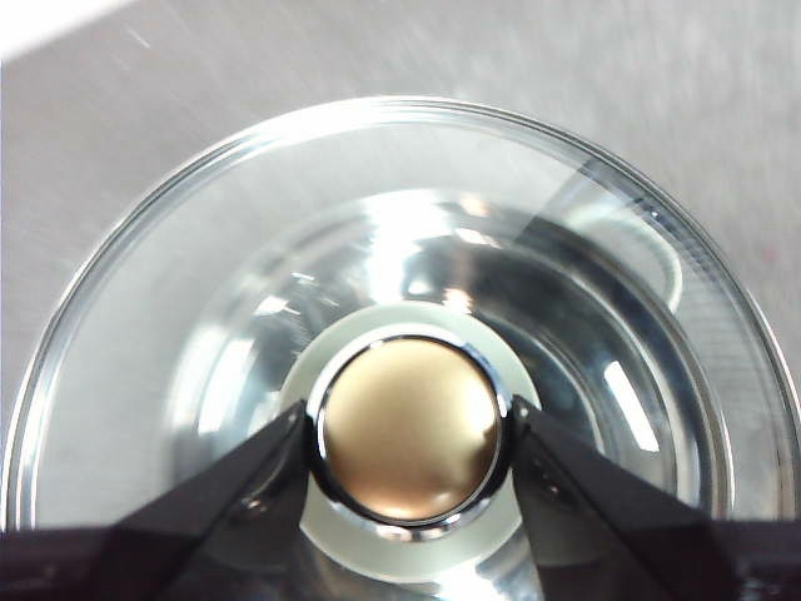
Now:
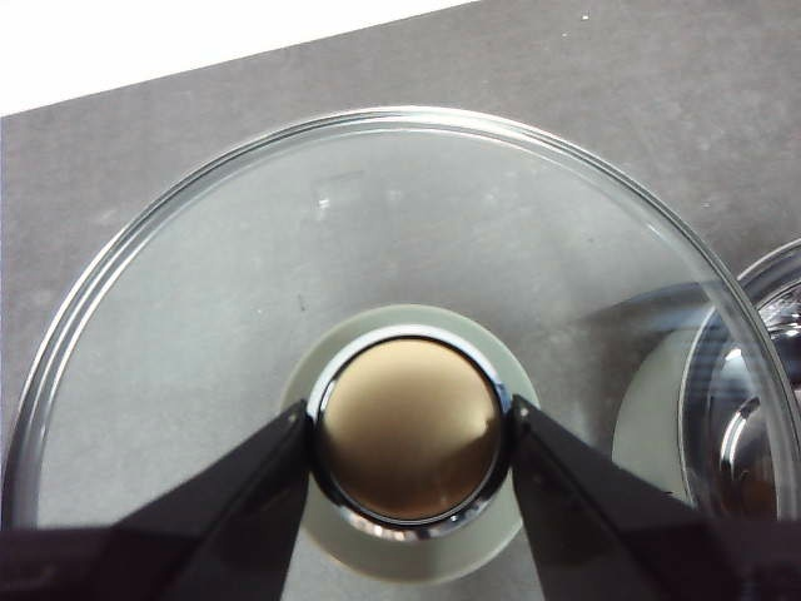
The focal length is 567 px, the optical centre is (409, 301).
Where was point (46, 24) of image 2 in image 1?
out of view
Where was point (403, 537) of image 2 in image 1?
moved
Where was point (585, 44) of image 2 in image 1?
[155, 68]
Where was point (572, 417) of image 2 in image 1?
hidden
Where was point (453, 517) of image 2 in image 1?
moved
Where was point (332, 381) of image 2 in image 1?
moved
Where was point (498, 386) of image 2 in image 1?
moved
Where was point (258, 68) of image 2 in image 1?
out of view
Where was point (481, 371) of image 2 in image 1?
moved
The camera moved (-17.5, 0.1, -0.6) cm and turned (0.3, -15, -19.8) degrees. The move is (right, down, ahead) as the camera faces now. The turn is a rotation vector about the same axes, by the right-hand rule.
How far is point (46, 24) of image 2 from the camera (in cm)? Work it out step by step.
Match in image 1: out of view, so can't triangulate
Depth by eye ≈ 50.6 cm
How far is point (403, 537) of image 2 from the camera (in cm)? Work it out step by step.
Match in image 1: it moved, so can't triangulate
Depth by eye ≈ 11.0 cm
